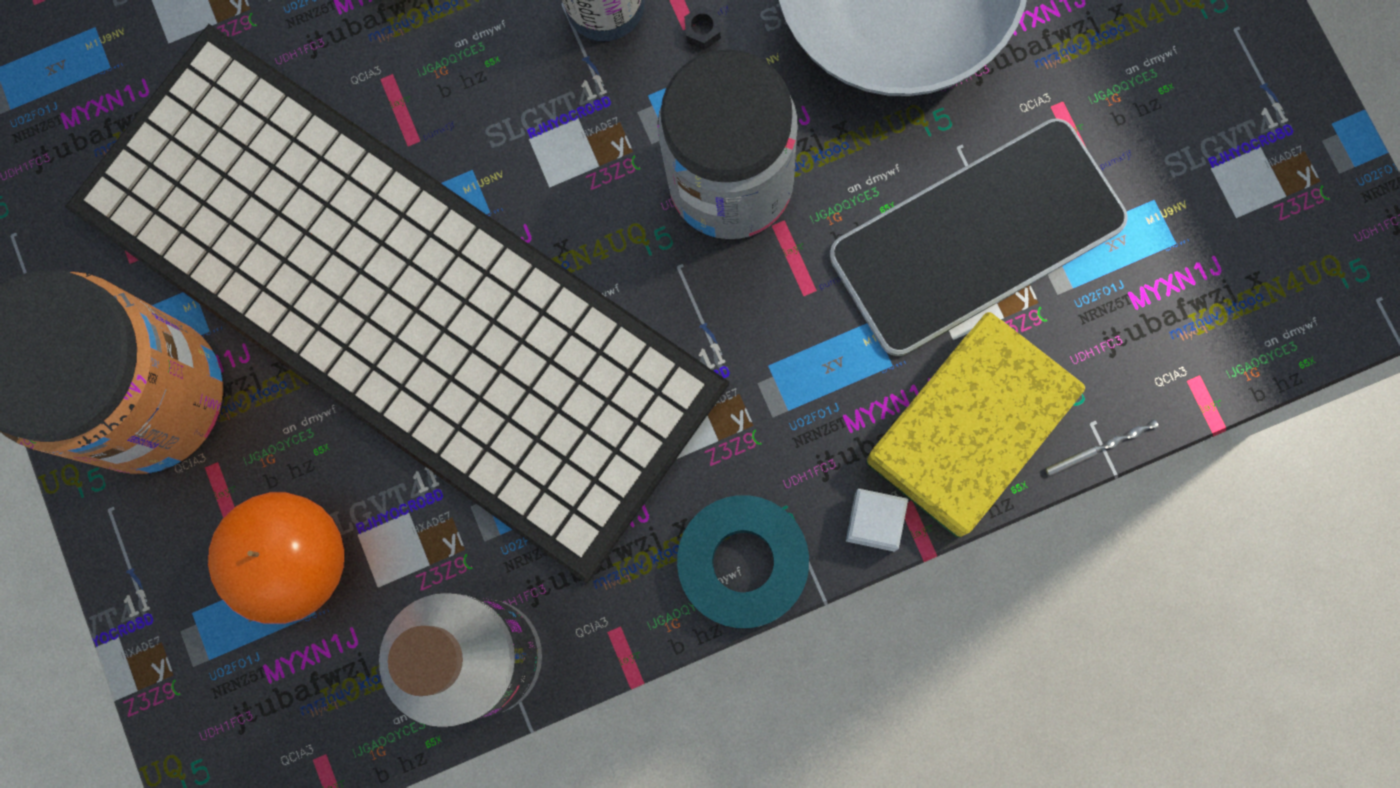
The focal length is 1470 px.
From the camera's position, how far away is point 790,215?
2.652ft

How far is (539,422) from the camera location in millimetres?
778

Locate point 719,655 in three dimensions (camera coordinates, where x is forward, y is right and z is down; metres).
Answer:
(1.459, 0.019, 0.259)

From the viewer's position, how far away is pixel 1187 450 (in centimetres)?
147.3

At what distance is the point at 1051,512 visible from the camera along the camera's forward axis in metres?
1.468

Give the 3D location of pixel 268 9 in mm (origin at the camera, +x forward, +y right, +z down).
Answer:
(841, -247, -220)

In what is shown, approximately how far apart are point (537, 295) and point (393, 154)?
0.377 feet

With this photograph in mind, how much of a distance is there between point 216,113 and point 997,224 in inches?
17.04

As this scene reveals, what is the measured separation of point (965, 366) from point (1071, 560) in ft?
2.498

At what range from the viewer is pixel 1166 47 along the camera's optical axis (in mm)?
815

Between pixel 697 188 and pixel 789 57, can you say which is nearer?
pixel 697 188

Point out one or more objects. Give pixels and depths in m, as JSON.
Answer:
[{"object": "nut", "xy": [698, 17], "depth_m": 0.824}, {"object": "keyboard", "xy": [400, 301], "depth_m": 0.795}]

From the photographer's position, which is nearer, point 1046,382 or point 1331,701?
point 1046,382

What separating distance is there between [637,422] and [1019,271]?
0.721 ft

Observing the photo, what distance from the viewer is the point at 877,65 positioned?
2.671ft

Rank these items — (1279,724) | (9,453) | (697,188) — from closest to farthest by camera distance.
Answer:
(697,188), (1279,724), (9,453)

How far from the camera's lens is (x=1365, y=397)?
4.836ft

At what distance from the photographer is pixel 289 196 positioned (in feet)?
2.648
